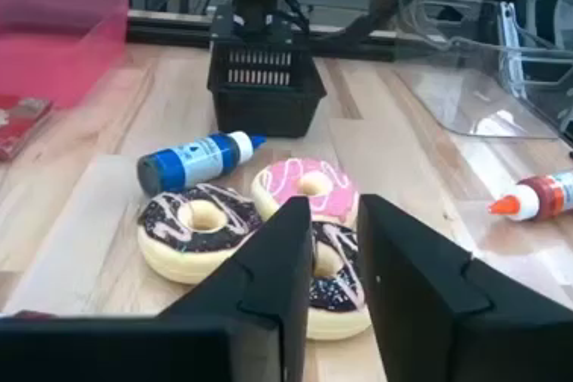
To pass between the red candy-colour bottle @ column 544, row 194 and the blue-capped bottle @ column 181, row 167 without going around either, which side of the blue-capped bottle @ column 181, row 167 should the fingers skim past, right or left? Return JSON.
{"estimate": "right"}
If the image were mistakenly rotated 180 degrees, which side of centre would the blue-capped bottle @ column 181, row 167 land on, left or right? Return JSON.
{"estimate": "right"}
